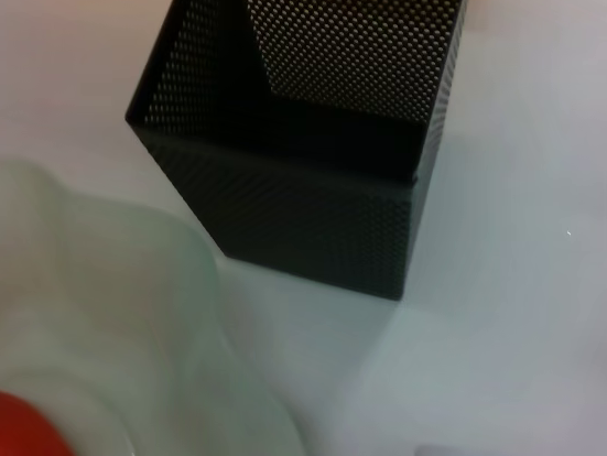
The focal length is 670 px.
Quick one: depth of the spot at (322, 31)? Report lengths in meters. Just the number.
0.228
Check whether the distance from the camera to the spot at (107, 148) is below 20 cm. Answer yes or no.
No
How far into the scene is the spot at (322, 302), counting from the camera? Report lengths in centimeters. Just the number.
25.4
